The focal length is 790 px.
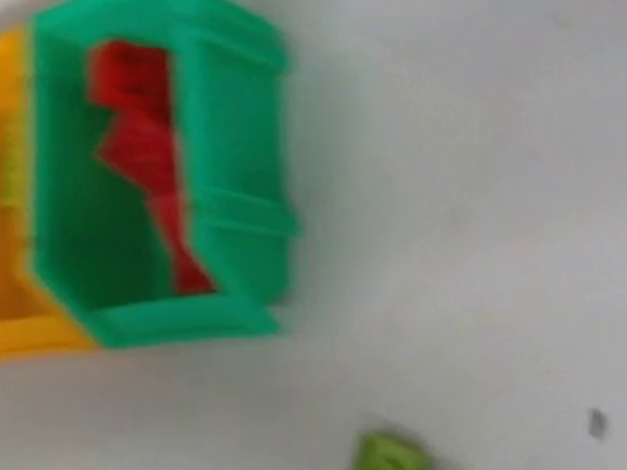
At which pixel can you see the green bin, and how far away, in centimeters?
(151, 155), 42.9 centimeters

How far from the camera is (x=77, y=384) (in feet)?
1.67

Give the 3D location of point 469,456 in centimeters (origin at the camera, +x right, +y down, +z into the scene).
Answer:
(7.0, 10.0, 34.7)

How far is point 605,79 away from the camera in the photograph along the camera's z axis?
0.33 metres

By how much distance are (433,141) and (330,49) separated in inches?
3.27

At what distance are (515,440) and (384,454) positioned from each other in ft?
0.21

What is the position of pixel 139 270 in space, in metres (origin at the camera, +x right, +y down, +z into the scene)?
(-0.099, 0.021, 0.465)

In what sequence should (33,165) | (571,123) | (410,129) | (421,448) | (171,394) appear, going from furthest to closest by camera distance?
(171,394) → (33,165) → (410,129) → (421,448) → (571,123)

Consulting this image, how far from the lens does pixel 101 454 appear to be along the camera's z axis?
489 millimetres

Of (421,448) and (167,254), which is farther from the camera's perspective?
(167,254)

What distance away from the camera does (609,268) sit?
0.32 m

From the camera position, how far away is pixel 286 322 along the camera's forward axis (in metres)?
0.42

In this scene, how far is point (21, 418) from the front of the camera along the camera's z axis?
539 mm

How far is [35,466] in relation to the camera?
20.68 inches

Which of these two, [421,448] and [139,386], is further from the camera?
[139,386]

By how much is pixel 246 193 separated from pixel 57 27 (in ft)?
0.47

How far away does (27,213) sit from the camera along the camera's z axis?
16.60 inches

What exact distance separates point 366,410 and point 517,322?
89 millimetres
